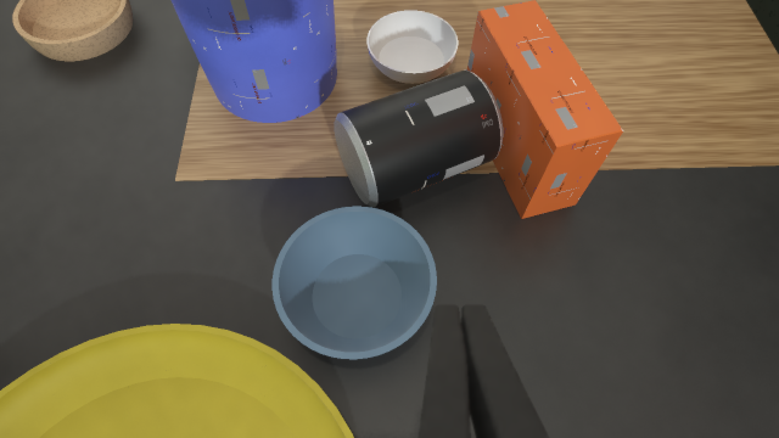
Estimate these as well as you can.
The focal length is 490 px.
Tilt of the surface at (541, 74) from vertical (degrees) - 90 degrees
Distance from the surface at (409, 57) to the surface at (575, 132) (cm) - 20cm
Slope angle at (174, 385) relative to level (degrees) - 0 degrees
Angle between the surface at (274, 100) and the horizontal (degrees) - 87 degrees
